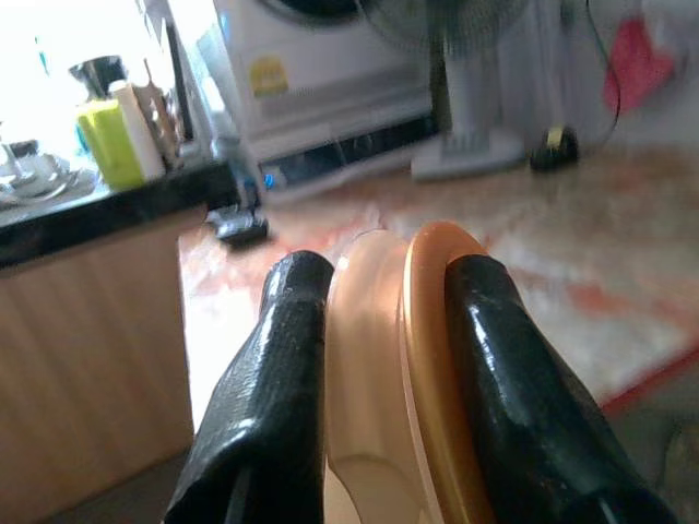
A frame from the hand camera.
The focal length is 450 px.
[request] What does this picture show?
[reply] Two black gripper fingers hold a rounded orange and translucent object in a tilted view of a room with a counter, a fan and a white appliance.
[request] Tell me how far into the scene the point seen at (421, 372) sits, measured from the camera.
[reply] Somewhere near 2.8 inches.
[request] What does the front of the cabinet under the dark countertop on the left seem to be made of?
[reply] It seems to be made of wood or a wood-look laminate.
[request] I need to know which is nearer the camera, pixel (69, 299) or pixel (579, 212).
[reply] Should be pixel (579, 212).
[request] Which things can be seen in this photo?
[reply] Black gripper fingers, orange object, fan, white appliance, counter, green container, pink cloth
